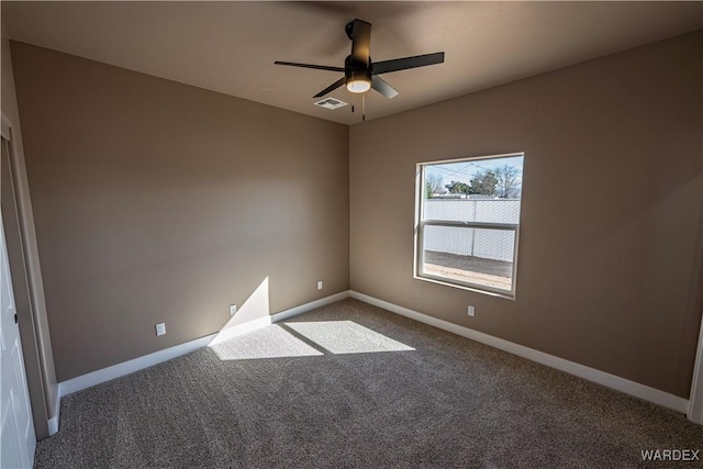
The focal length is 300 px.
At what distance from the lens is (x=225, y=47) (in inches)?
88.0

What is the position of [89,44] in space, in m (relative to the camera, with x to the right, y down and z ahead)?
(-1.93, -1.40, 2.17)

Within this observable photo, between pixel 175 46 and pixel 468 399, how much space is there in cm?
356

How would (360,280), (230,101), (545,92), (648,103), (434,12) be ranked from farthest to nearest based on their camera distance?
(360,280) → (230,101) → (545,92) → (648,103) → (434,12)

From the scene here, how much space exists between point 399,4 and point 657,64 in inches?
78.1

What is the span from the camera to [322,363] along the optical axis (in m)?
2.92

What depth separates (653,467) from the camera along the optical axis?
1774 millimetres

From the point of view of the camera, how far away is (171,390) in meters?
2.50

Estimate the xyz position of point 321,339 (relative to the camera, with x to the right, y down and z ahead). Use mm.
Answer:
(-348, 1213, 3396)

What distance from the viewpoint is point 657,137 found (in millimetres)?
2184

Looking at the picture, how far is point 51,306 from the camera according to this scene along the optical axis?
92.1 inches

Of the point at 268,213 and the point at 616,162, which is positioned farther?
the point at 268,213

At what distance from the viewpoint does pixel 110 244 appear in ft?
8.44

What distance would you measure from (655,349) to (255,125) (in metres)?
4.26

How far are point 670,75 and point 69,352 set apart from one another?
16.7ft

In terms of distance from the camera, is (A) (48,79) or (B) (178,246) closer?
(A) (48,79)

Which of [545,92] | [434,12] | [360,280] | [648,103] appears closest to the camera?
[434,12]

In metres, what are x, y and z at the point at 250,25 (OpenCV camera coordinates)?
(-0.67, -1.39, 1.97)

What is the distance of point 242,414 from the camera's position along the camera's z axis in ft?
7.32

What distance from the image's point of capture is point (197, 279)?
3.13 metres

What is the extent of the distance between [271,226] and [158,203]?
126 centimetres

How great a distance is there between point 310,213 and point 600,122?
3.21 meters

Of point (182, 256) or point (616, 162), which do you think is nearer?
point (616, 162)
